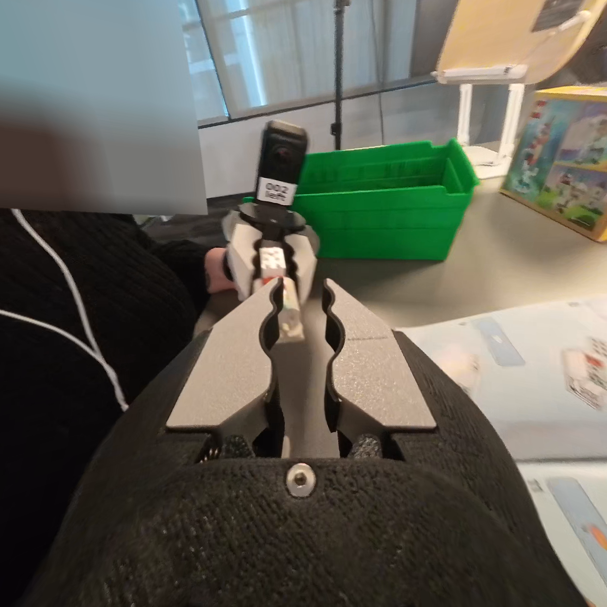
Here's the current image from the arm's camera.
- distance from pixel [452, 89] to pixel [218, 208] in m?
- Straight line: 2.49m.
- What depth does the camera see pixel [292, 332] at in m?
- It's roughly 0.17m from the lens.
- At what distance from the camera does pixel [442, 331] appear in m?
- It's about 0.23m away.
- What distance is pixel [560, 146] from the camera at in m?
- I'd say 0.34m.
